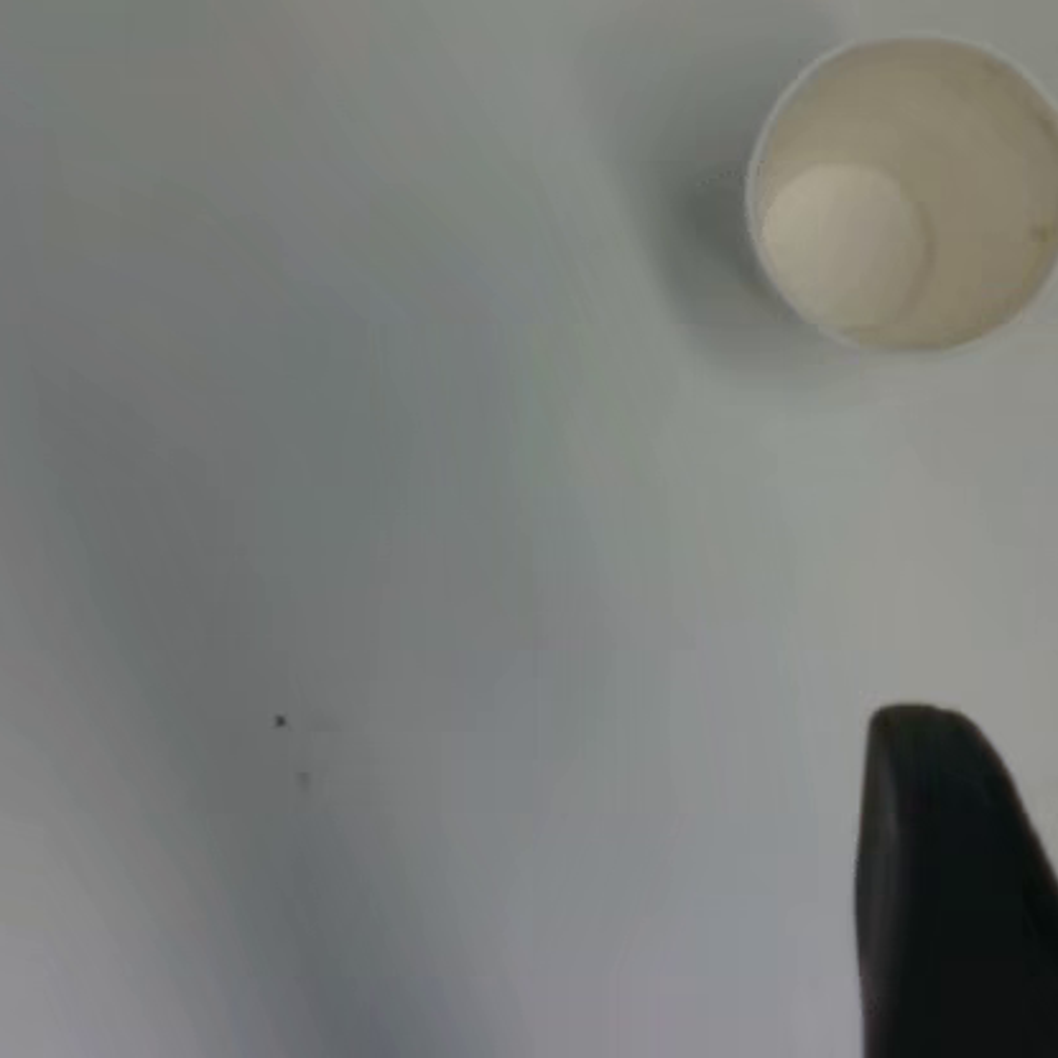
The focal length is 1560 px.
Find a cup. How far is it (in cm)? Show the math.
Pixel: (908, 197)
Opposite edges: (910, 39), (910, 347)
Span in pixels = 347 − 39 = 308 px
Physical span ≈ 10.1 cm
Depth = focal length × physical span / span in pixels = 1560 × 10.1 / 308 = 51.2 cm
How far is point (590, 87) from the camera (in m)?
0.544
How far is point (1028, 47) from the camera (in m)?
0.541
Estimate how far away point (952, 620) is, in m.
0.542
